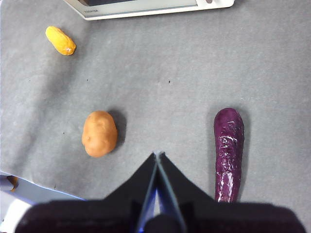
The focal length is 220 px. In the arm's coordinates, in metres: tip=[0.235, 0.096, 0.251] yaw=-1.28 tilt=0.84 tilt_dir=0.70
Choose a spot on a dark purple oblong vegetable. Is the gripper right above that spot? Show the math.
Dark purple oblong vegetable: pixel (228, 153)
Going straight down, the gripper lands at: (216, 184)
Gap right in the image ~ 0.022 m
Gap up in the image ~ 0.041 m
Image right, in the arm's axes = (cos(yaw), sin(yaw)) = (cos(-1.28), sin(-1.28)) = (0.287, -0.958)
Image up, in the arm's axes = (-sin(yaw), cos(yaw)) = (0.958, 0.287)
Move = gap right * image right + gap up * image up = 0.022 * (0.287, -0.958) + 0.041 * (0.958, 0.287) = (0.046, -0.009) m
Goal = tip + move = (0.235, 0.096) + (0.046, -0.009) = (0.281, 0.087) m
Distance to move = sqrt(0.046**2 + (-0.009)**2) = 0.047 m
Lined up (within 0.02 m)? 0.047 >= 0.02, so no
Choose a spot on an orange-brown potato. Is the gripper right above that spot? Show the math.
Orange-brown potato: pixel (99, 134)
Going straight down, the gripper lands at: (216, 184)
Gap right in the image ~ -0.197 m
Gap up in the image ~ 0.090 m
Image right, in the arm's axes = (cos(yaw), sin(yaw)) = (cos(-1.28), sin(-1.28)) = (0.287, -0.958)
Image up, in the arm's axes = (-sin(yaw), cos(yaw)) = (0.958, 0.287)
Move = gap right * image right + gap up * image up = -0.197 * (0.287, -0.958) + 0.090 * (0.958, 0.287) = (0.030, 0.215) m
Goal = tip + move = (0.235, 0.096) + (0.030, 0.215) = (0.265, 0.311) m
Distance to move = sqrt(0.030**2 + 0.215**2) = 0.217 m
Lined up (within 0.02 m)? 0.217 >= 0.02, so no
